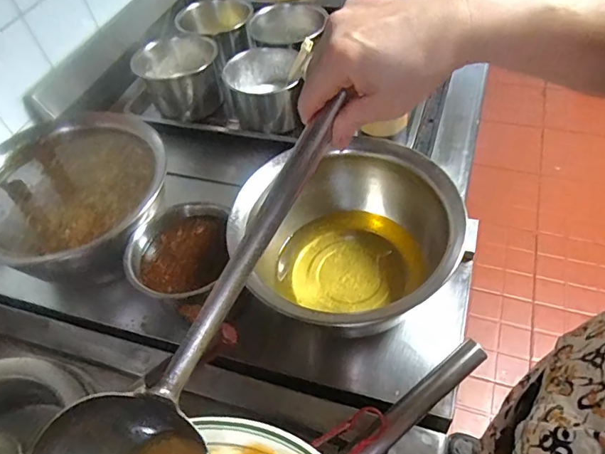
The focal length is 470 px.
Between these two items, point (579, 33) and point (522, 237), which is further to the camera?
point (522, 237)

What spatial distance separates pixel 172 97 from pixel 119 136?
200 mm

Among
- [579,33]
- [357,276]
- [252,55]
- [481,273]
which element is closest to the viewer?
[579,33]

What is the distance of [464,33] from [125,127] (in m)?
0.609

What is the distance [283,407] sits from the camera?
24.30 inches

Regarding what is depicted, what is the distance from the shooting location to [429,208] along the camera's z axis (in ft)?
2.079

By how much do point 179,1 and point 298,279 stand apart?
34.52 inches

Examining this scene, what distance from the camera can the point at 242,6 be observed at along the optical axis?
3.331ft

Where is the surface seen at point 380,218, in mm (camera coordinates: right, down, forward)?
(120, -14, 706)

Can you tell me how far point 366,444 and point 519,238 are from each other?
1.308 metres

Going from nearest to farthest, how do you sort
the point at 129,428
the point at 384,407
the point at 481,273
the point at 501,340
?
the point at 129,428, the point at 384,407, the point at 501,340, the point at 481,273

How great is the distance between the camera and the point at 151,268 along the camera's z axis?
645mm

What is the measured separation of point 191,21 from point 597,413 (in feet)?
3.356

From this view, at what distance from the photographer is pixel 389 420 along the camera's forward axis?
52.7 centimetres

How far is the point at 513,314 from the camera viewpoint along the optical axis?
4.761 ft

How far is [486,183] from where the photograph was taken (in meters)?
1.690

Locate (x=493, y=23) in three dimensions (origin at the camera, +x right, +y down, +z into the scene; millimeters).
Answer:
(129, -137, 306)

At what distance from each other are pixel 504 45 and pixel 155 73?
2.568ft

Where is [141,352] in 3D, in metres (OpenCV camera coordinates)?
(-0.228, 0.179, 0.677)

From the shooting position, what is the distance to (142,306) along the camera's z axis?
710 millimetres

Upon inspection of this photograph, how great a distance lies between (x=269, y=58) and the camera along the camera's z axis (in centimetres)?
90.7

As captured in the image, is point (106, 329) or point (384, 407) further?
point (106, 329)

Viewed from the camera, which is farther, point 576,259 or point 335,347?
point 576,259
